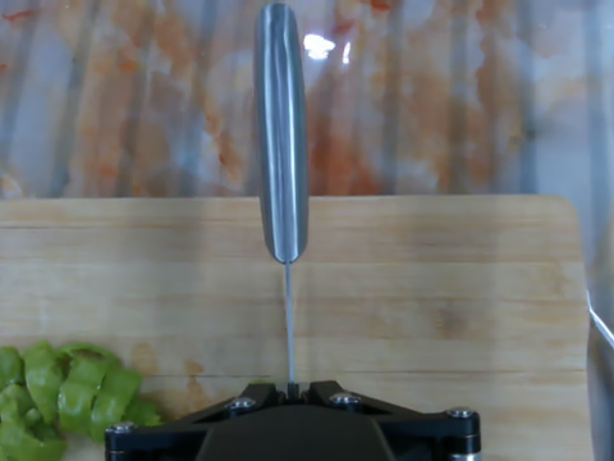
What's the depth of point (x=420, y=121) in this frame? That's 35.4 centimeters.
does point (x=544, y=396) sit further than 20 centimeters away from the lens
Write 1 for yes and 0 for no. 1
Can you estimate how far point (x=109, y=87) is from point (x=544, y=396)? About 31.1 centimeters.
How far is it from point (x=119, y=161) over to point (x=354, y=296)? About 16.8 centimeters, straight-line.
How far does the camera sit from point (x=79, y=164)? 35.7 centimeters or so.
